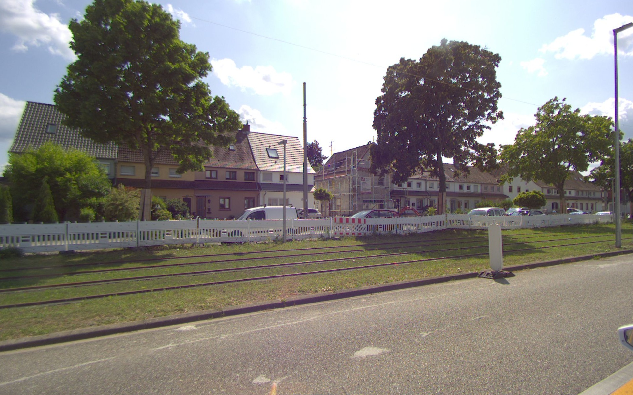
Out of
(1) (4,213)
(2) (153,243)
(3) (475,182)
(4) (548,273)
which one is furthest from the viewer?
(3) (475,182)

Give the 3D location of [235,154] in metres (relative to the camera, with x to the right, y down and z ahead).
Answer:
(-8.87, -4.62, 34.39)

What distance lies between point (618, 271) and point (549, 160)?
91.0ft

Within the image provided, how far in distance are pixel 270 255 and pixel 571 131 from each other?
103 feet

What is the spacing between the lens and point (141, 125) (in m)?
13.5

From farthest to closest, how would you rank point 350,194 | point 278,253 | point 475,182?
1. point 475,182
2. point 350,194
3. point 278,253

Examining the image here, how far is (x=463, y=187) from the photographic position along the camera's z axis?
166ft

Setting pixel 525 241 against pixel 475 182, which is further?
pixel 475 182

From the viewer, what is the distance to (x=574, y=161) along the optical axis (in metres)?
28.4

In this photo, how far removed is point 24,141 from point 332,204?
30619 millimetres

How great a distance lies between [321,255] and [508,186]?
188 ft

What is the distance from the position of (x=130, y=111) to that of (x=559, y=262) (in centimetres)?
1501

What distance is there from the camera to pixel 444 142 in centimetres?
2371

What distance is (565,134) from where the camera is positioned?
28.2 meters

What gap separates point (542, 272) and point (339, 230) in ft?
33.3

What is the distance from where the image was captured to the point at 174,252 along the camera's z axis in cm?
1146

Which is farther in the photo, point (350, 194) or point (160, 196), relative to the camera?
point (350, 194)

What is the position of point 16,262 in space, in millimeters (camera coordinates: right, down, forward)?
(-8814, 1755, 9471)

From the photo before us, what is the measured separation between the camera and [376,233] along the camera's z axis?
17322 millimetres

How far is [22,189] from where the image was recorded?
21031 mm

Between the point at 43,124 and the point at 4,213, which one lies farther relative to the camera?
the point at 43,124

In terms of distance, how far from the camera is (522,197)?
43889 millimetres

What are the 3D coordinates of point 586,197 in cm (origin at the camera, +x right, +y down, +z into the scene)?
(5804, -61, 7049)
